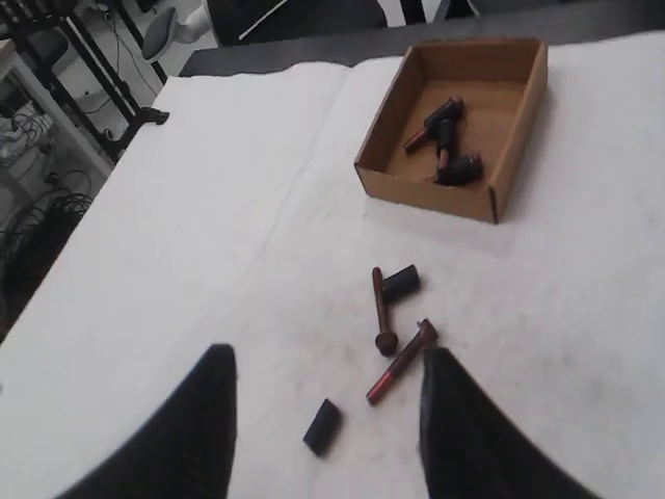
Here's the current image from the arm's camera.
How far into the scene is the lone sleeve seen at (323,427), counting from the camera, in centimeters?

36.6

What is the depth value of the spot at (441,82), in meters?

0.543

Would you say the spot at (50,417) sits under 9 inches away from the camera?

no

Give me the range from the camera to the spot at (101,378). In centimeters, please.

49.2

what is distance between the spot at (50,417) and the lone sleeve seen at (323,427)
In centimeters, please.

29.3

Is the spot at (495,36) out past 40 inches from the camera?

no

